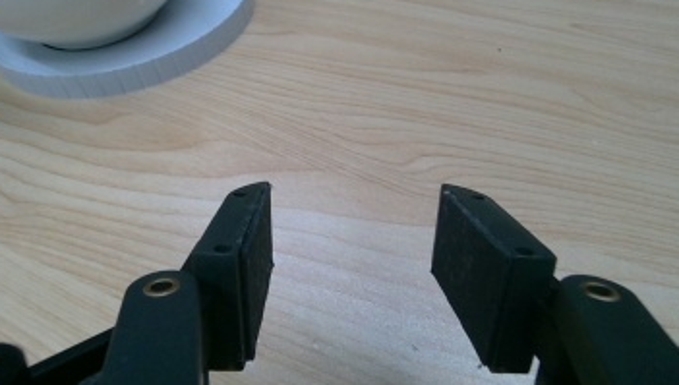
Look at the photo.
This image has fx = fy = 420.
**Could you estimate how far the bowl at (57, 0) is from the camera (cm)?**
18.3 cm

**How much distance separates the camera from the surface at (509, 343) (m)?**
0.078 m

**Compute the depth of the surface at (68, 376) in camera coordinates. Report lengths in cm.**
6.1 cm

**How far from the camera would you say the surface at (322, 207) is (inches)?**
6.9 in

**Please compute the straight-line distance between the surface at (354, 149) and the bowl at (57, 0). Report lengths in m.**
0.149 m

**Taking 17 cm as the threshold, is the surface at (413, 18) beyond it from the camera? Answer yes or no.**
Yes

